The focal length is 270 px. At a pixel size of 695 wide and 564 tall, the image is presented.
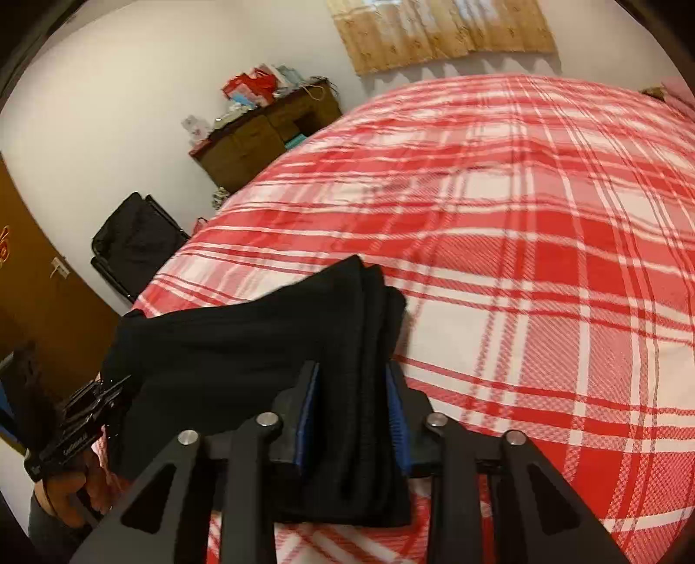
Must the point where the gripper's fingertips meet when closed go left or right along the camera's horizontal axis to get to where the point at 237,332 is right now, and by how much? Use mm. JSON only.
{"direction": "left", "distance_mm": 75}

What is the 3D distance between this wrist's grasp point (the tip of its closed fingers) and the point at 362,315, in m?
0.029

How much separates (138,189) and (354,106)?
1.838m

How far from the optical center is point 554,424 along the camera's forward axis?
81mm

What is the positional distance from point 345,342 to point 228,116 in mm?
1956

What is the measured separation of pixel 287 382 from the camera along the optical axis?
0.463 ft

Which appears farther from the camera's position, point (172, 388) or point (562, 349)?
point (172, 388)

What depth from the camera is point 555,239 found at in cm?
13.5

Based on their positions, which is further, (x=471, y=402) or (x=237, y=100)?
(x=237, y=100)

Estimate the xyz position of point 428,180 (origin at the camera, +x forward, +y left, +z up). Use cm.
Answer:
(24.0, -7.9, 11.8)

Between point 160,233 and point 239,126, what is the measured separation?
2.788ft

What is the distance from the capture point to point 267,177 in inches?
16.19

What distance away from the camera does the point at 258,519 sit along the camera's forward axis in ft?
0.128

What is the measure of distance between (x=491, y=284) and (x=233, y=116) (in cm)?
195.1

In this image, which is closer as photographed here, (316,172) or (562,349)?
(562,349)

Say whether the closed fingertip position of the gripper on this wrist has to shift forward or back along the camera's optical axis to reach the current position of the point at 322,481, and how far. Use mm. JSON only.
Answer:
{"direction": "back", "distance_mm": 42}

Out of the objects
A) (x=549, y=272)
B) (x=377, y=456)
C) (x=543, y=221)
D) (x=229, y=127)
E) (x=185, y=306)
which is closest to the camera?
(x=377, y=456)

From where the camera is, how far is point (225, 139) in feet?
4.255

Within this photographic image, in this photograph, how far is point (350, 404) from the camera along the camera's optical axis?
10.5 centimetres

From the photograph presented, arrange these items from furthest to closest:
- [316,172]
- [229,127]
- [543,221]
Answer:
[229,127] → [316,172] → [543,221]

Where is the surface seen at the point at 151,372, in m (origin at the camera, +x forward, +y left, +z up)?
(0.165, 0.158, -0.058)

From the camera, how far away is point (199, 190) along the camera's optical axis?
1.671 meters

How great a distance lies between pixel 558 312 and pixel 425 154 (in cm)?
25.6

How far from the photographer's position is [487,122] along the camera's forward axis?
0.981ft

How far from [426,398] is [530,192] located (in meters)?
0.193

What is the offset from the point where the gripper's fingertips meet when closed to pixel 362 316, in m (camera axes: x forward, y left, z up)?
(0.004, -0.005, 0.028)

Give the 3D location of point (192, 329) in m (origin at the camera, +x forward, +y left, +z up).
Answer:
(0.180, 0.121, -0.023)
